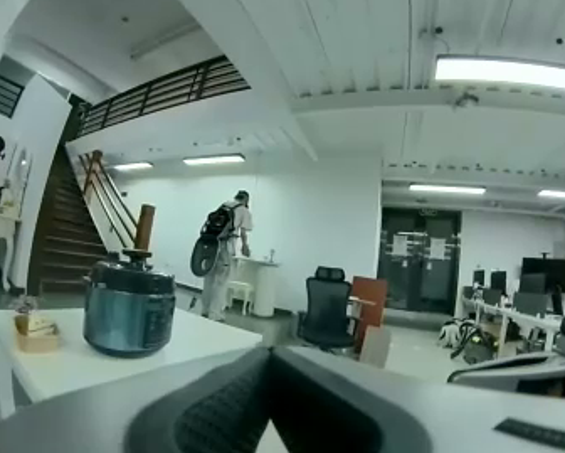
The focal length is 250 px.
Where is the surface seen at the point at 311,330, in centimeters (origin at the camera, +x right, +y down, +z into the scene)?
(30.9, 107.1, 248.6)

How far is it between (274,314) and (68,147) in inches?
239.13

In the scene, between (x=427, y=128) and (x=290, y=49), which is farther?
(x=427, y=128)

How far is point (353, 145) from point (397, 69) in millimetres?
1621

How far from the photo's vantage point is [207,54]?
14.508ft

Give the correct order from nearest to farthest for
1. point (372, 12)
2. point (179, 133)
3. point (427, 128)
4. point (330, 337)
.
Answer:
point (372, 12) → point (330, 337) → point (427, 128) → point (179, 133)

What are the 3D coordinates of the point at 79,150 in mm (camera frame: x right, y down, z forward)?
(-4462, -1687, 4493)

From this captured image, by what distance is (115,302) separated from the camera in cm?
53.2

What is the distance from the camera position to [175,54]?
500.7 centimetres

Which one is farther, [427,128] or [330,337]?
[427,128]

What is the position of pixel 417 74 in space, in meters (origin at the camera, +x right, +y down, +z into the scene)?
(1.265, -1.389, 1.991)

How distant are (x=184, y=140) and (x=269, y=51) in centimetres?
252.2

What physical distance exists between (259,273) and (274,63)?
251.3 centimetres

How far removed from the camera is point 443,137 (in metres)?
2.91

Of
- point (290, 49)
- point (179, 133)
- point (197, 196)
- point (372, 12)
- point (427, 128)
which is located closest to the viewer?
point (372, 12)

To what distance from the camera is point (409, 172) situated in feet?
13.13

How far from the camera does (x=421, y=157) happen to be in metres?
3.58

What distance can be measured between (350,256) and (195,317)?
269.1 centimetres

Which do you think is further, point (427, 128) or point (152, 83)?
point (152, 83)

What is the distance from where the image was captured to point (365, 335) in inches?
110.37

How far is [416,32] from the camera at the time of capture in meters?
1.55

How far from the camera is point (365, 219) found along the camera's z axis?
11.339 ft

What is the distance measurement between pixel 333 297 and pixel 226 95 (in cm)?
282.3
